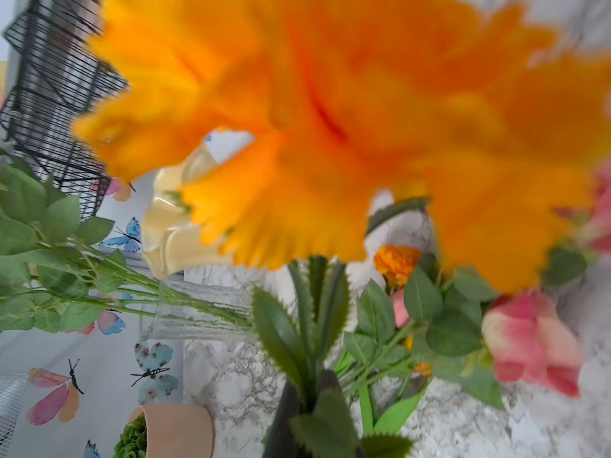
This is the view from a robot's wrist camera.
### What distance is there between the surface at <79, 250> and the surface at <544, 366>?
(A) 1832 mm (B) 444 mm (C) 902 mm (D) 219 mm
(B)

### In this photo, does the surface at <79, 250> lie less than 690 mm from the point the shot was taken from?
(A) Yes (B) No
(A)

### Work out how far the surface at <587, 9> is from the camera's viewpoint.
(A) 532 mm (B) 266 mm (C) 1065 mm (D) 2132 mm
(B)

